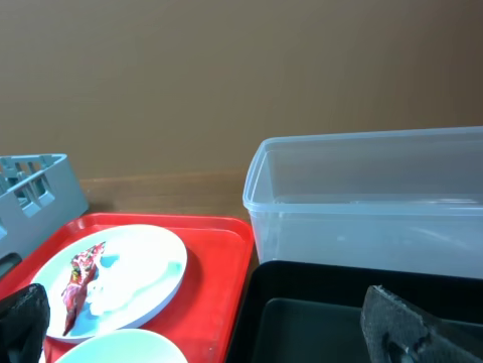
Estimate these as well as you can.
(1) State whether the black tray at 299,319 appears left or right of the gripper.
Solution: right
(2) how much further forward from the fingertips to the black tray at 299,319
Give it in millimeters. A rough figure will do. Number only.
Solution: 152
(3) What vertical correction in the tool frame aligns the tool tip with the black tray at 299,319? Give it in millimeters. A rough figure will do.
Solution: down: 172
